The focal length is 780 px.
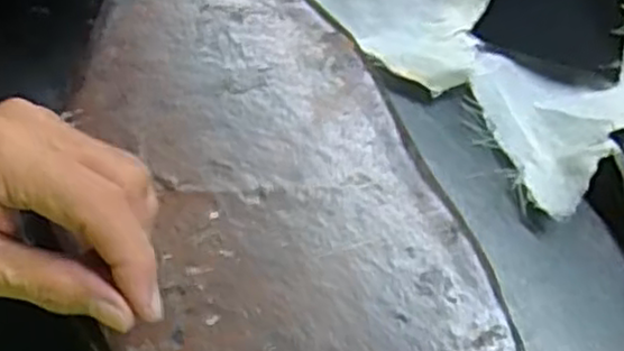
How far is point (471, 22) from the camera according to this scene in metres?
0.44

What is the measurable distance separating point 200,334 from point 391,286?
9.0cm

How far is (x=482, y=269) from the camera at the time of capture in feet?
1.22

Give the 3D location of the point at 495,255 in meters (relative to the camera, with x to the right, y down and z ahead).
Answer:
(0.089, 0.040, 0.398)

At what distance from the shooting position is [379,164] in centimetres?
38.5

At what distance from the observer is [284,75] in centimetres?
39.8

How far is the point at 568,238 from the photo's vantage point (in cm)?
40.4

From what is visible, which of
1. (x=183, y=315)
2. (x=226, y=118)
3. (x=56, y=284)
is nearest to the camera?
(x=56, y=284)

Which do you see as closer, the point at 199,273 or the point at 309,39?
the point at 199,273

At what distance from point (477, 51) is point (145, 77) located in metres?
0.17

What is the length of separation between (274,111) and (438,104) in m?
0.09

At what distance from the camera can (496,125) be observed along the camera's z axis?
1.365ft

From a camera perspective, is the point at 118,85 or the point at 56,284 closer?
the point at 56,284

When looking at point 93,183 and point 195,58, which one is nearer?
point 93,183

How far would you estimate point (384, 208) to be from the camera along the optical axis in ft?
1.24

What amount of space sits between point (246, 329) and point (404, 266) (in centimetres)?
7.9

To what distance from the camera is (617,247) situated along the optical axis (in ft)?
1.32

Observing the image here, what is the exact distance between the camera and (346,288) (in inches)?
14.18

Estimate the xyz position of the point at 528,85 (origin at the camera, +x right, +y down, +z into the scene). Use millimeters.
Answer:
(111, -46, 429)

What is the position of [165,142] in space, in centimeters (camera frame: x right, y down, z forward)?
(-7.2, -1.6, 37.7)

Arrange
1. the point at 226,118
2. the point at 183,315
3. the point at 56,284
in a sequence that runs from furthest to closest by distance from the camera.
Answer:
the point at 226,118, the point at 183,315, the point at 56,284

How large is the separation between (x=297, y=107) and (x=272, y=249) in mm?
75

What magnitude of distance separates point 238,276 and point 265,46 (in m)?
0.12
